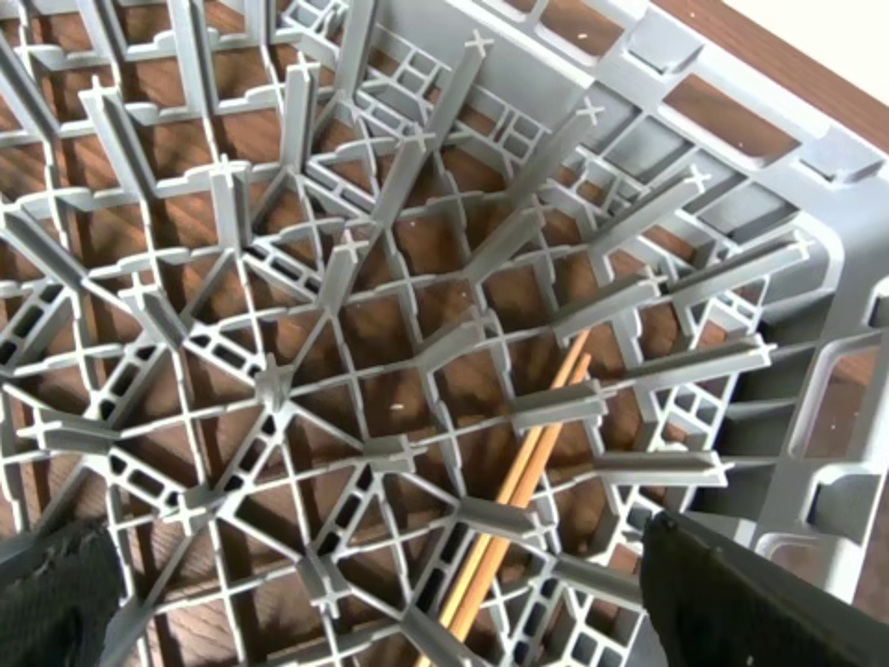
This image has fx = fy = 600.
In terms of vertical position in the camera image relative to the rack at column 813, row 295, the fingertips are further down.
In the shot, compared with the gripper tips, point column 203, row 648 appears lower.
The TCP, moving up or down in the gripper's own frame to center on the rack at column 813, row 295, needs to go 0.045 meters down.
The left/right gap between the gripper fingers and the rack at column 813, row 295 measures 0.228 meters right.
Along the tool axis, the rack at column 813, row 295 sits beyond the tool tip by 0.216 meters.
